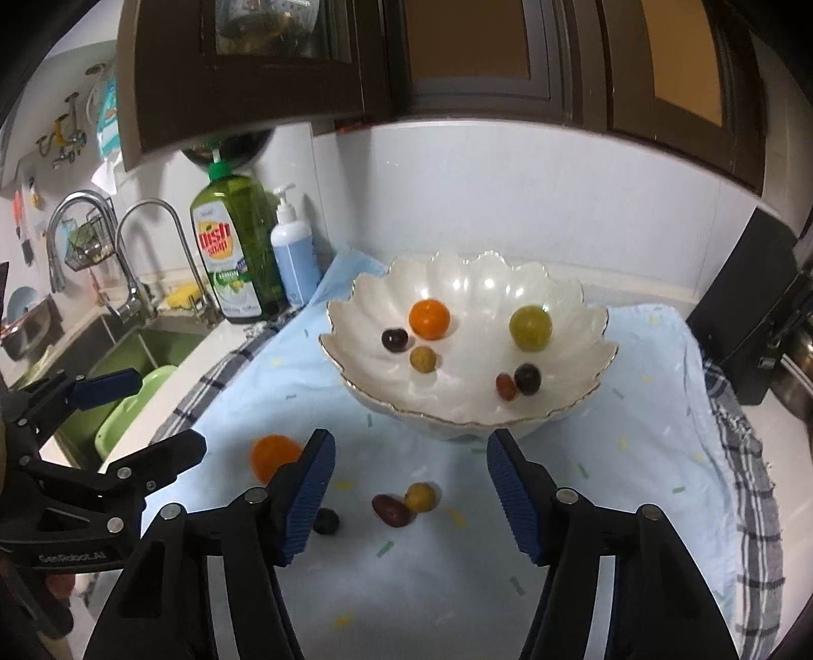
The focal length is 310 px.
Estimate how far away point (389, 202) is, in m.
0.393
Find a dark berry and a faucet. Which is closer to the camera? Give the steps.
Dark berry: at (526, 376), depth ≈ 27.2 cm
Faucet: at (210, 315), depth ≈ 46.9 cm
Comparison: 27.2 < 46.9
Closer: dark berry
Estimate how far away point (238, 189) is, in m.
0.327
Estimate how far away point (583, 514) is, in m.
0.064
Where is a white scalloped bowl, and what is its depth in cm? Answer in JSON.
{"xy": [452, 402], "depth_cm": 28.2}
